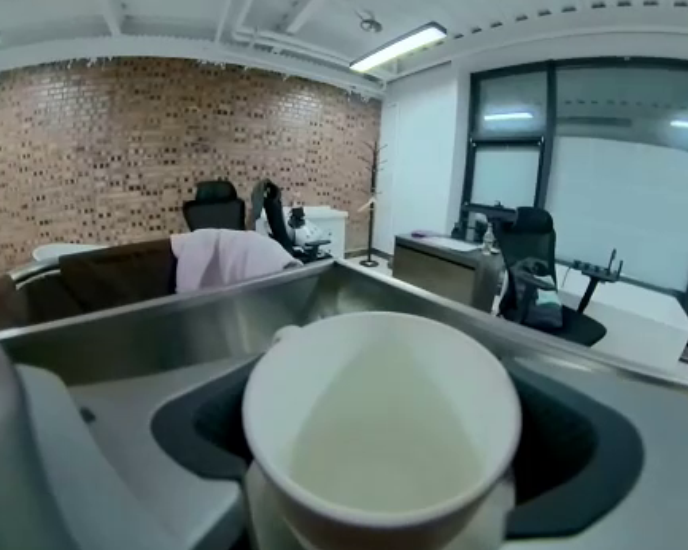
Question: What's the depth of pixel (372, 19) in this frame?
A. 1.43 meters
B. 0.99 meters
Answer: A

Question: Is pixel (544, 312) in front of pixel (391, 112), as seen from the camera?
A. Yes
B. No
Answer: A

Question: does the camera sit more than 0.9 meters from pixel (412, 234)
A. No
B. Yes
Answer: B

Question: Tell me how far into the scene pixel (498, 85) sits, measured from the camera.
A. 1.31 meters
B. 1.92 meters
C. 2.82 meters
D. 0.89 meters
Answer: B

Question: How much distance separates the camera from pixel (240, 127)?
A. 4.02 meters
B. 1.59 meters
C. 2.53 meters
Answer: C

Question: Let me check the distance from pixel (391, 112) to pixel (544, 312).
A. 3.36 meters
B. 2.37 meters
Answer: A

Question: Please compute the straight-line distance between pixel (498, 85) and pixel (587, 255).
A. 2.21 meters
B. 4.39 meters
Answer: A

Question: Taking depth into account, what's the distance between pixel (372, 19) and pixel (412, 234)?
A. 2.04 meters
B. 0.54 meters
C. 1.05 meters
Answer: A

